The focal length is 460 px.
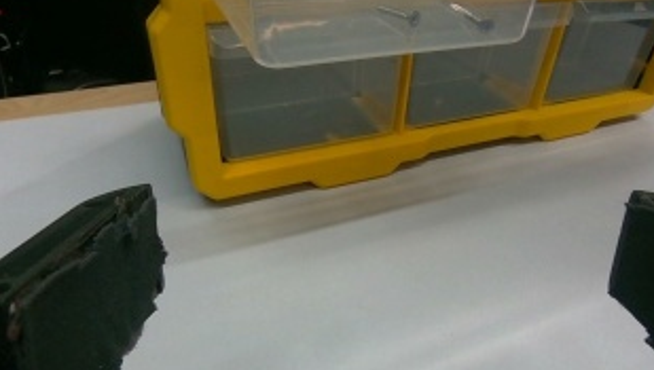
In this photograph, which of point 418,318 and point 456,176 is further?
point 456,176

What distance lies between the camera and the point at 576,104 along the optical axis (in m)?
0.357

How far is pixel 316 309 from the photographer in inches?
8.60

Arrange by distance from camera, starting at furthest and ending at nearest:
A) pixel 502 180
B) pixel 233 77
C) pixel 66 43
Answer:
pixel 66 43, pixel 502 180, pixel 233 77

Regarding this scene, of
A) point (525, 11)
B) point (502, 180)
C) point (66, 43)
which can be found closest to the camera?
point (525, 11)

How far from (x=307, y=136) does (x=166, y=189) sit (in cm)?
9.6

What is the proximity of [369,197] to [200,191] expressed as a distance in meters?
0.103

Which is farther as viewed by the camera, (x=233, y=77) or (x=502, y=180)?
(x=502, y=180)

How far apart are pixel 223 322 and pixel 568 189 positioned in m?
0.239

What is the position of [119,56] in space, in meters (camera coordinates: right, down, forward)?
(-0.745, -0.465, 1.679)

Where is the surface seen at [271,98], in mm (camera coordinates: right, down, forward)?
(-31, -49, 259)

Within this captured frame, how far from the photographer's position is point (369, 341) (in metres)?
0.205

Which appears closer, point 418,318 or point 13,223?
point 418,318

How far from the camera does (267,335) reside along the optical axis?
0.207m

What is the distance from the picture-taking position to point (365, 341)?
205 mm

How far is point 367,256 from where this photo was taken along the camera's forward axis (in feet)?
0.815

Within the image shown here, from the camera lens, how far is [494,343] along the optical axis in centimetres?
20.4

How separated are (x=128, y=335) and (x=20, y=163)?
292mm

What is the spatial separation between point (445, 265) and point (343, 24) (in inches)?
5.61

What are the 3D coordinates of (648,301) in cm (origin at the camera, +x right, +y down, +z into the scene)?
(5.0, 1.8, 6.8)

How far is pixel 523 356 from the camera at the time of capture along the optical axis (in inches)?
7.83

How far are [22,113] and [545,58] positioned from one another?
1.422 feet

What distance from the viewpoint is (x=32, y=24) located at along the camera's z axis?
62.30 inches
